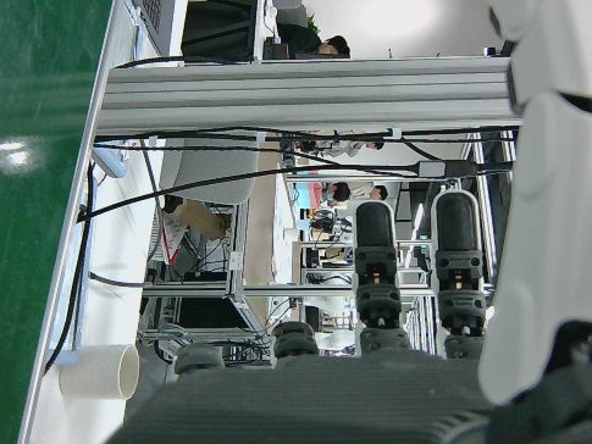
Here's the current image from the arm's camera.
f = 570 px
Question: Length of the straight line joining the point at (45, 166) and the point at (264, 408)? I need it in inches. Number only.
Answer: 10.2

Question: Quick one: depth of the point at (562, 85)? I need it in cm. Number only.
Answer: 7.7

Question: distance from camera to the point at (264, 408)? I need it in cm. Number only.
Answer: 9.9

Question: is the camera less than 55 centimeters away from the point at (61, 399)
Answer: No

